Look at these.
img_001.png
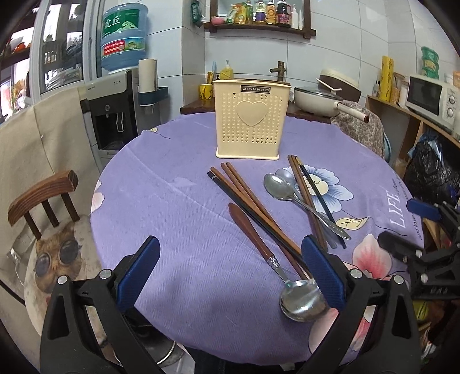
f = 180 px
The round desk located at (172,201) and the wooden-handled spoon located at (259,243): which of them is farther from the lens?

Farther: the round desk

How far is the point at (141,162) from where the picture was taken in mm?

Around 341 mm.

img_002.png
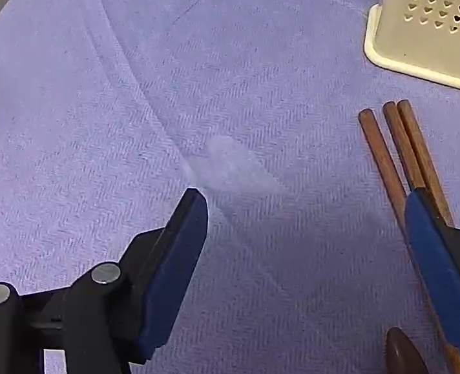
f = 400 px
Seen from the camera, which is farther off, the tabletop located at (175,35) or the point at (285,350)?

It's the tabletop located at (175,35).

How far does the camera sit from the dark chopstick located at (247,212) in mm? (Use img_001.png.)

228 mm or so.

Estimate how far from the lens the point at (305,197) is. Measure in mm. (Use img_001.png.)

Somewhere near 248 mm.

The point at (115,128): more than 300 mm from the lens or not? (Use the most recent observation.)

No.

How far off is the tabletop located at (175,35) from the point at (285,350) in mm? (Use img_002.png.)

Close to 178 mm.

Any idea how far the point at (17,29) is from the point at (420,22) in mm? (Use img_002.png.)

Straight line: 256 mm.

